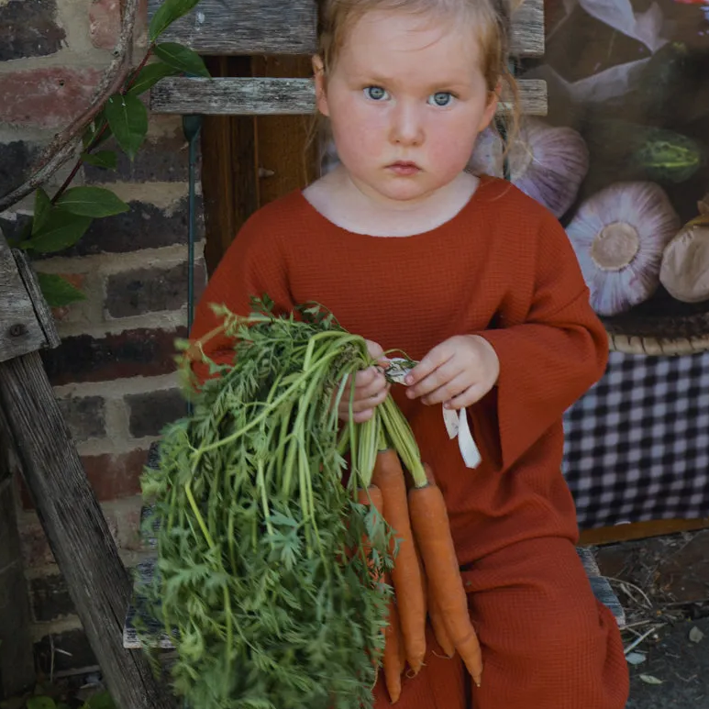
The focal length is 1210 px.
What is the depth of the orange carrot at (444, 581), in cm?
185.3
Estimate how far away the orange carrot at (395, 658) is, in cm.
184.2
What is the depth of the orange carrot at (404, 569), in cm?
183.6
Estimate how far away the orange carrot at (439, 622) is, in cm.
187.3
